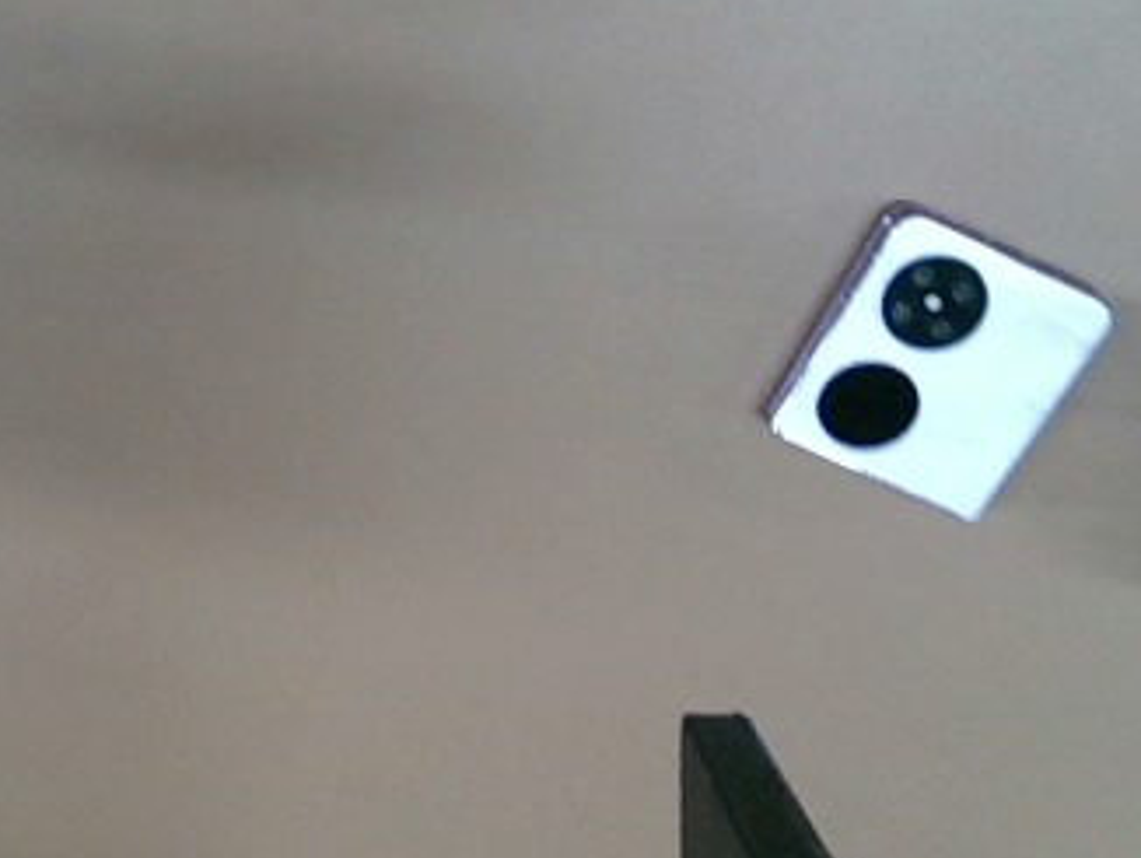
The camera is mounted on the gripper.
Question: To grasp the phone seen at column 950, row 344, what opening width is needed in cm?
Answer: 8.0 cm

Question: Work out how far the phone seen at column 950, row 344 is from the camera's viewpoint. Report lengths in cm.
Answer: 43.4 cm

